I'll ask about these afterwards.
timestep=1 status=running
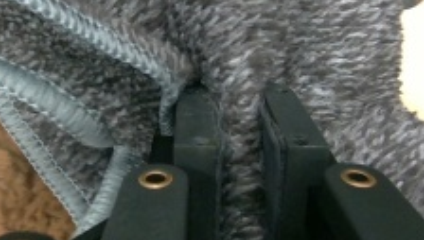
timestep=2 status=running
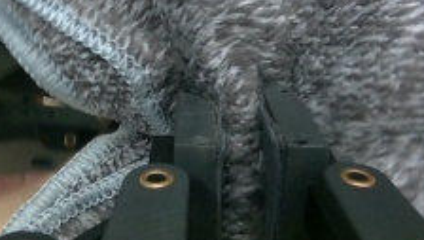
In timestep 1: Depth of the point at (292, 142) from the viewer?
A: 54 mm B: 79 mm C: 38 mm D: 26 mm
B
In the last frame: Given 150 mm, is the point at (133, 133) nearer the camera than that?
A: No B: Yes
B
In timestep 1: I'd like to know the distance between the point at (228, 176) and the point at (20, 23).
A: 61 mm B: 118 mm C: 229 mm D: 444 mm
A
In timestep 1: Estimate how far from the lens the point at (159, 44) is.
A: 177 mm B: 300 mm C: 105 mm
C
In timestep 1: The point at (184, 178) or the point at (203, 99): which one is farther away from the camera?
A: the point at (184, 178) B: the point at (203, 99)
B
